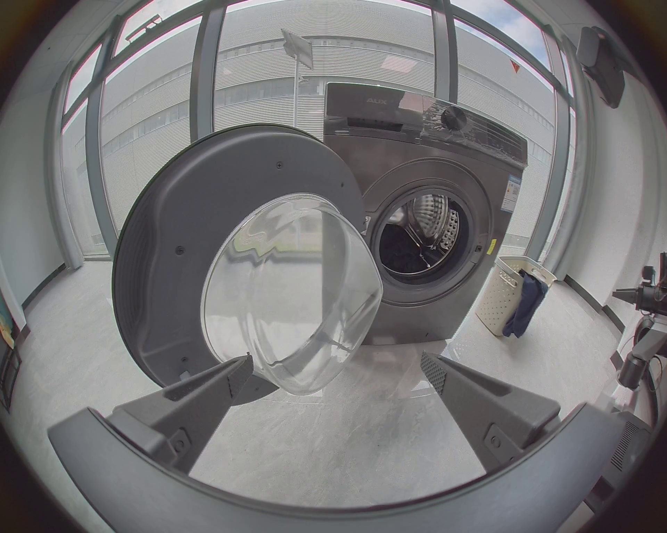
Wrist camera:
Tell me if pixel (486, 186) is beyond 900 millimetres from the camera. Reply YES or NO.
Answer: NO
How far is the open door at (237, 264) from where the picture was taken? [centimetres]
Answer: approx. 17.2 centimetres
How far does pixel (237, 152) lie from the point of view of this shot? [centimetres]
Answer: approx. 13.3 centimetres
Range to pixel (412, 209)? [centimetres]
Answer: approx. 68.7 centimetres
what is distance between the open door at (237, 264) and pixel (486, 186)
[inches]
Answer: approx. 23.2 inches
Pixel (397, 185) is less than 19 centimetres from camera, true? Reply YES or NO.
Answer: NO
